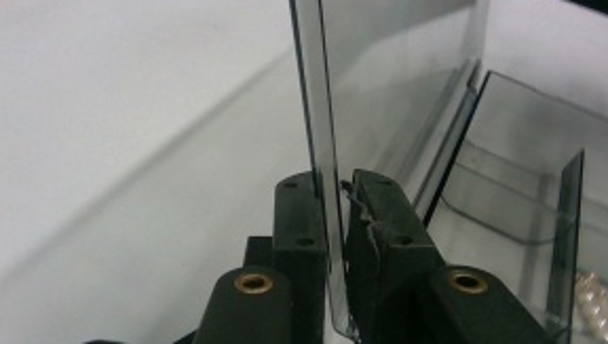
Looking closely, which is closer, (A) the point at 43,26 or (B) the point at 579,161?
(B) the point at 579,161

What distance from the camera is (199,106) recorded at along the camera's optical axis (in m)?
0.246

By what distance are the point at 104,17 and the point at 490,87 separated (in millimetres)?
234

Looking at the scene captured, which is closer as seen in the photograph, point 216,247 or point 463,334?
point 463,334

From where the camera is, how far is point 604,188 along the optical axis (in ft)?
0.827

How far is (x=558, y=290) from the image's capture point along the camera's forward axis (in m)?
0.185

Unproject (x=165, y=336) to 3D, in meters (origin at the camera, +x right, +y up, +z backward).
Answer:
(-0.048, -0.057, -0.153)

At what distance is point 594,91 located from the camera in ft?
1.143

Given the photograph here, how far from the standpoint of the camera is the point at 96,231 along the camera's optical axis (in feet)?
0.581

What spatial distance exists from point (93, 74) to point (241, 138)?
90 mm

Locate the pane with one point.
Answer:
(402, 47)

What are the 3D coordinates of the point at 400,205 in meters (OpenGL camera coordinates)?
(0.019, -0.007, -0.091)

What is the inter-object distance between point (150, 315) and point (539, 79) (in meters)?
0.315

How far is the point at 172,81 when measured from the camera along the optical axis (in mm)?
257

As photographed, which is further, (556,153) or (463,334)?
(556,153)

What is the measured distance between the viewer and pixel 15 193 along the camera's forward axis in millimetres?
182

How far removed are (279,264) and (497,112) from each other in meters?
0.208

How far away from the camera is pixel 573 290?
0.577 ft
